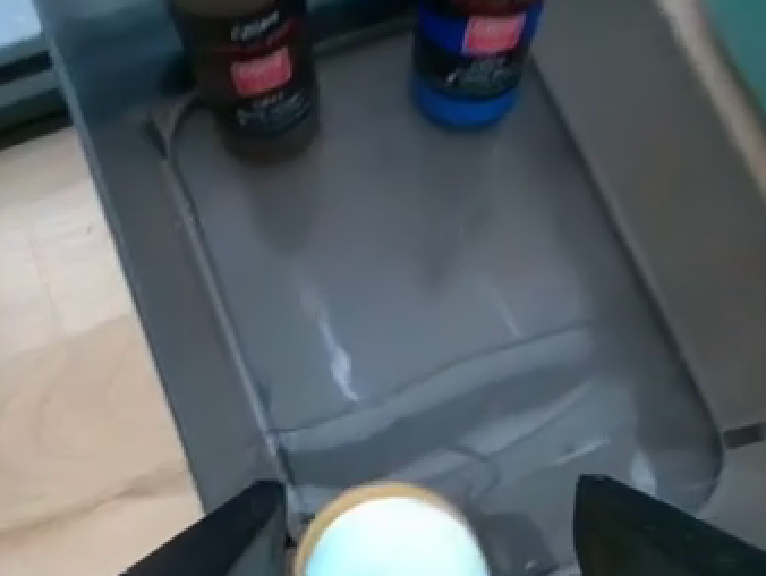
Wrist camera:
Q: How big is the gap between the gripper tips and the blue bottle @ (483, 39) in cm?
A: approx. 13.6 cm
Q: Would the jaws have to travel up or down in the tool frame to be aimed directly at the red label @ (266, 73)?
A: up
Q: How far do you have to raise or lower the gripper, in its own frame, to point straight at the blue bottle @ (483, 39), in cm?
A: up: 7.2 cm
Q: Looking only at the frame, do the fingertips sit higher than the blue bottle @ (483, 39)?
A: no
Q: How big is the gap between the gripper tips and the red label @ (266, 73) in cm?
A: approx. 13.1 cm
